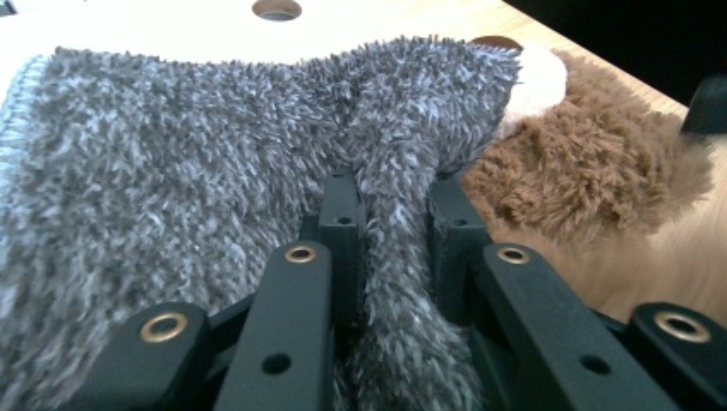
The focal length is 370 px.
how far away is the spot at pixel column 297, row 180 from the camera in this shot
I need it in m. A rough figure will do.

Close to 0.11 meters.

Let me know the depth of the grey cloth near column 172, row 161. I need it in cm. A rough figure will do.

11 centimeters, roughly.

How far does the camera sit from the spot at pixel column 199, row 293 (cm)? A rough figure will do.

Its depth is about 10 centimeters.

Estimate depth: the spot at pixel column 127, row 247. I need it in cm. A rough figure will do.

About 10 centimeters.

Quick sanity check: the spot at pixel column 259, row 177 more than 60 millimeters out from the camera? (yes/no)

yes

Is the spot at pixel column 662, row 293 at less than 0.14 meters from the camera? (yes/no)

no

